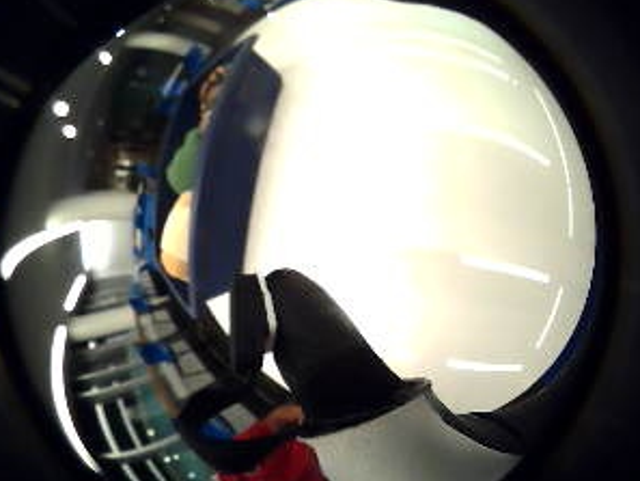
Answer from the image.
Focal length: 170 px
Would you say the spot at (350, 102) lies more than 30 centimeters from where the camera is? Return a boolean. False
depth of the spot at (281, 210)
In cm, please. ~21.7 centimeters
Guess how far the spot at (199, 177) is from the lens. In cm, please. ~13.5 centimeters
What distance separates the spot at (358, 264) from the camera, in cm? ~18.6 centimeters
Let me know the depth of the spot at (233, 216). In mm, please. ~199 millimeters
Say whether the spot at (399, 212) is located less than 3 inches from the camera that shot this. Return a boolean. False
